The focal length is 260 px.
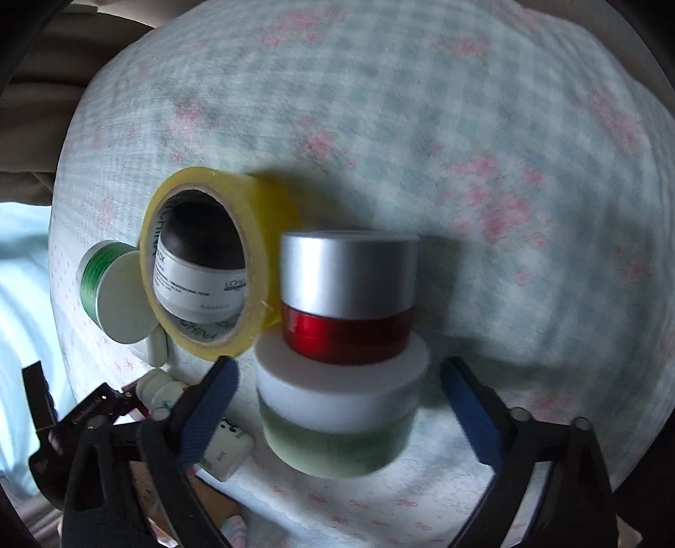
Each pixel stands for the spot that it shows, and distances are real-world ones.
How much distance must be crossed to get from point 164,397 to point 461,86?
27.5 cm

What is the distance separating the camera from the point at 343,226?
0.380 feet

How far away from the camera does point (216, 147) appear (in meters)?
0.130

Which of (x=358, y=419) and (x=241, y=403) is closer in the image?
(x=358, y=419)

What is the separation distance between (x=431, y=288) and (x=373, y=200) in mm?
47

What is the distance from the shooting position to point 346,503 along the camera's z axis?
16.2cm

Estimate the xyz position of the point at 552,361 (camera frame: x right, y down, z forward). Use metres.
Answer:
(0.109, 0.037, 0.093)

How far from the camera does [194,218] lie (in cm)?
9.7

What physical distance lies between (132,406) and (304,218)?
0.689 feet

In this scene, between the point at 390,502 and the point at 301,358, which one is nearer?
the point at 301,358

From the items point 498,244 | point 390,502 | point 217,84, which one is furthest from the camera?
point 390,502

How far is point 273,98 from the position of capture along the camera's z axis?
0.371 ft

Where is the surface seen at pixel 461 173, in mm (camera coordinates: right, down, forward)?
(54, -50, 96)

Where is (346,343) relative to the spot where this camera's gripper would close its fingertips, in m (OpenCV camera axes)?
(0.002, -0.019, -0.049)

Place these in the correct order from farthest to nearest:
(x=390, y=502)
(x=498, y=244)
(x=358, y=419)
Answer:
1. (x=390, y=502)
2. (x=498, y=244)
3. (x=358, y=419)

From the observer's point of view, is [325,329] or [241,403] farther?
[241,403]

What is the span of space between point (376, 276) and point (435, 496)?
0.578 feet

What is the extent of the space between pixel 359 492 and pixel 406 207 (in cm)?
20.2

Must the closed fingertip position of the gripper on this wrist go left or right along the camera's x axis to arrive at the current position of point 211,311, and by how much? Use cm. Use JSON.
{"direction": "left", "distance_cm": 6.1}

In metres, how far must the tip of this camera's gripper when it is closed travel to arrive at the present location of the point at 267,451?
0.121

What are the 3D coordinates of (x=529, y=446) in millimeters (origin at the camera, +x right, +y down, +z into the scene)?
(57, 47, 49)

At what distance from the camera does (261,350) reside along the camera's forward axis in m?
0.090

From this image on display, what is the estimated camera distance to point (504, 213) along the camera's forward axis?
9.3 centimetres

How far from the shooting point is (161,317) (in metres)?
0.121

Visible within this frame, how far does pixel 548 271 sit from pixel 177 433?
160mm

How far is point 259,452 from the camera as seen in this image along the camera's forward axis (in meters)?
0.177

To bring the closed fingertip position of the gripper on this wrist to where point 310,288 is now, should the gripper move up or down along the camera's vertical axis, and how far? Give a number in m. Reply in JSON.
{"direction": "up", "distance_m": 0.036}
